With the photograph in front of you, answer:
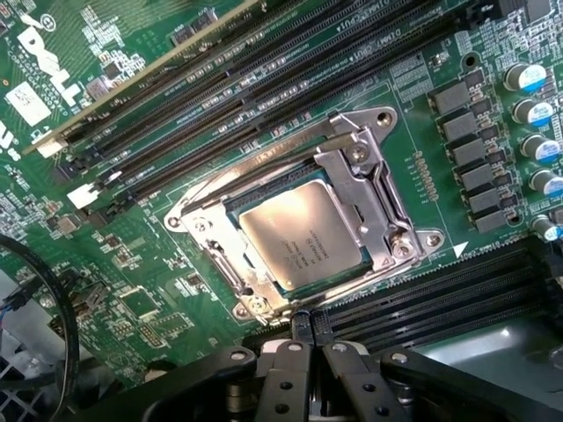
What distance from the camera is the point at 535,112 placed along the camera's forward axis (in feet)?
0.366

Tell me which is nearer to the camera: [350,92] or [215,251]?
[350,92]

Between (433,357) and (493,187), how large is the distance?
0.094m

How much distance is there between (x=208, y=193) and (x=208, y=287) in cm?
5.0

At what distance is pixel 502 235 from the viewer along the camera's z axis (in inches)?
5.61

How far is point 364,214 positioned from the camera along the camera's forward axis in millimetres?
134

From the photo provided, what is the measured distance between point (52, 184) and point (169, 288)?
0.226 feet

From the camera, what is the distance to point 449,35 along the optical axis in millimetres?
107

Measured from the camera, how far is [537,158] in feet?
0.388

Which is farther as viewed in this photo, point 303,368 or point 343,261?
point 343,261

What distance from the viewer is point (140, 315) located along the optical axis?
178 millimetres

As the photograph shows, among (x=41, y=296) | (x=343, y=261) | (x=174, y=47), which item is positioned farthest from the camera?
(x=41, y=296)

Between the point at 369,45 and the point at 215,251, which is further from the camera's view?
the point at 215,251

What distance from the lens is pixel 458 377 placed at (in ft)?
0.288

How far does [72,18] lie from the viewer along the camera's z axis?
0.116 meters

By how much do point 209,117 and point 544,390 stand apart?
17.4 cm

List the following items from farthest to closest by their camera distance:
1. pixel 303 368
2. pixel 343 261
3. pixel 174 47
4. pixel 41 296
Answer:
pixel 41 296 > pixel 343 261 > pixel 174 47 > pixel 303 368

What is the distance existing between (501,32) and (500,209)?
0.062 meters

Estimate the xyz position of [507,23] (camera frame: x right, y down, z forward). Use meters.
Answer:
(0.071, -0.061, 0.108)

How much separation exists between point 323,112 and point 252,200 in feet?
0.141

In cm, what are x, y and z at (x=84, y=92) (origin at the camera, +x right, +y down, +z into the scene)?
(-7.3, -4.5, 12.7)

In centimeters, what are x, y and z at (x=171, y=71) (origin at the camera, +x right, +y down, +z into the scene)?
(-3.8, -5.0, 12.0)

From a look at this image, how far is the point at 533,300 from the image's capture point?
0.150 m
